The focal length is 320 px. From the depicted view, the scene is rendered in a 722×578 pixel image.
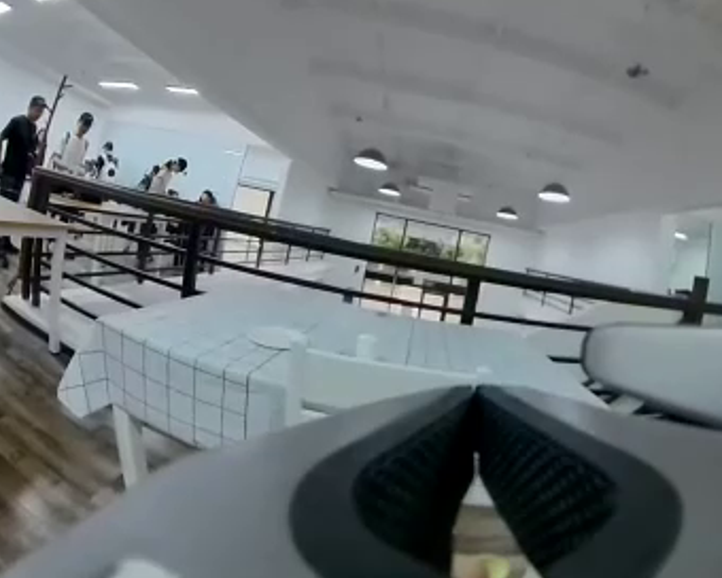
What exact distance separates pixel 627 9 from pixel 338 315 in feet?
11.27

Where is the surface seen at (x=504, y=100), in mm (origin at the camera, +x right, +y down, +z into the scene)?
(1897, -2644, 3659)

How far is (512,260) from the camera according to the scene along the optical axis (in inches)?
226.01

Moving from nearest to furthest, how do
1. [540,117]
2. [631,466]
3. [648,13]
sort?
[631,466] → [648,13] → [540,117]

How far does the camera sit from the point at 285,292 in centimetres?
140.1

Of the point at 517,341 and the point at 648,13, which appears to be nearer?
the point at 517,341

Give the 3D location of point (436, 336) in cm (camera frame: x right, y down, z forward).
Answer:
(25.5, 17.2, 111.0)

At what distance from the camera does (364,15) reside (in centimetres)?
290.3

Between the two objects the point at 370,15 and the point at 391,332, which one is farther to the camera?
the point at 370,15

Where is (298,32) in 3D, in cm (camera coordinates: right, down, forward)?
(-101.8, -316.0, 343.6)

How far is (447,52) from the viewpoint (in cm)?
310.1

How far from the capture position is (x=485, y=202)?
5.62 m

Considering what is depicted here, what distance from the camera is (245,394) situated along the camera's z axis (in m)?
0.65

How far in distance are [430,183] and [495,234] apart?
1651 millimetres

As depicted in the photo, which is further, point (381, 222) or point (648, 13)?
point (381, 222)

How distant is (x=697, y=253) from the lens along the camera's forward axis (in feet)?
10.22

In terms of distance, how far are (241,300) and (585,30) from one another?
365.3 cm

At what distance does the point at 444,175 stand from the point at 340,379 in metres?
5.67

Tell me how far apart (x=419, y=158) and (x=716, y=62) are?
482.0 centimetres

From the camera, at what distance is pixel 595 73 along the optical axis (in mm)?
2436

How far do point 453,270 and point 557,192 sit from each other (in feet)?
13.07

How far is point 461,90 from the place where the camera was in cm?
376.5

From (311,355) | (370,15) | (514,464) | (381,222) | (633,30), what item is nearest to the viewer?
(514,464)
